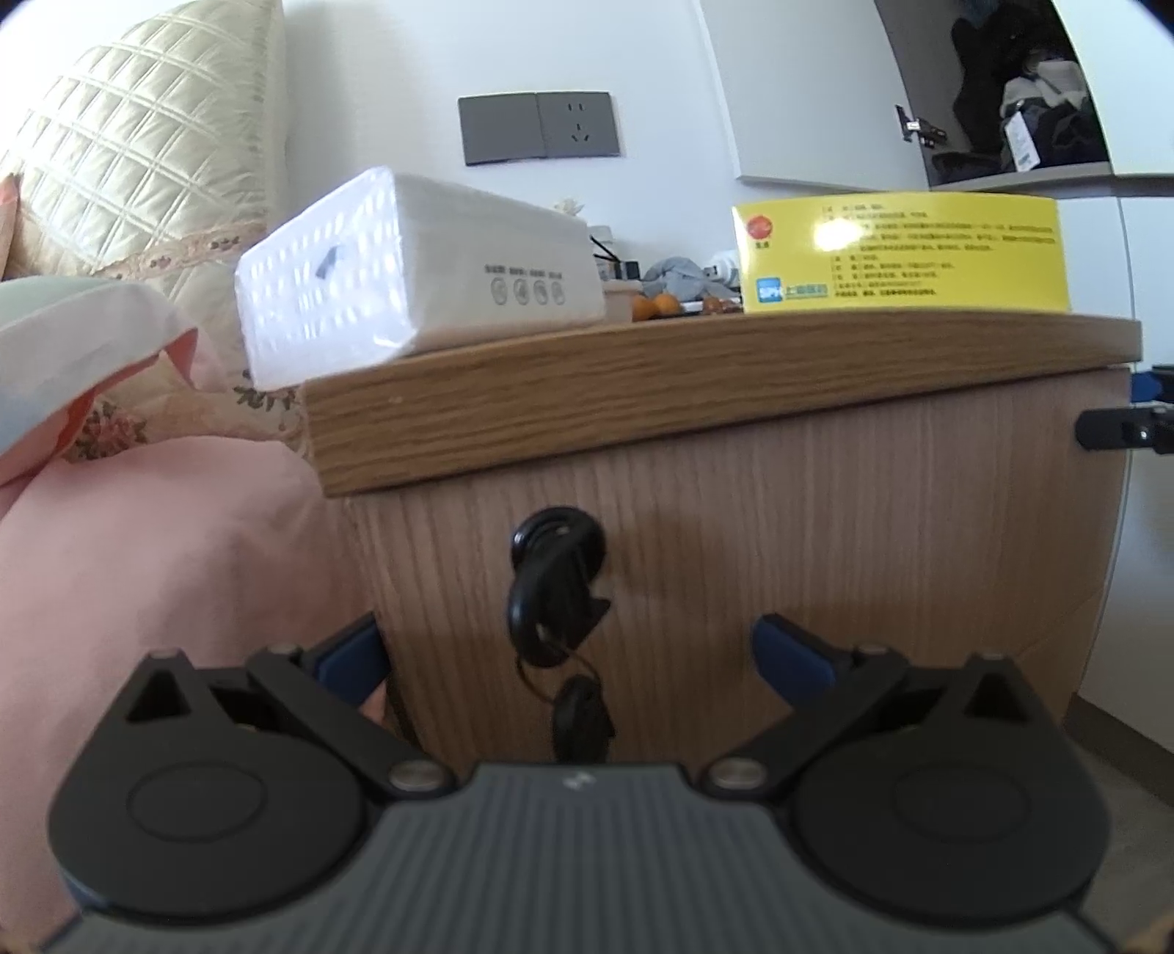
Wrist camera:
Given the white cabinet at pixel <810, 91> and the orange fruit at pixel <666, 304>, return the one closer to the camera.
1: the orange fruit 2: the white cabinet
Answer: 1
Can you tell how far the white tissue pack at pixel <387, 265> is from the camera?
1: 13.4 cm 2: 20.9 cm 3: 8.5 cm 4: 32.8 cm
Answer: 1
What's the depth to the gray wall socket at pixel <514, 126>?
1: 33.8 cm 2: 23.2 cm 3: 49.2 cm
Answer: 3
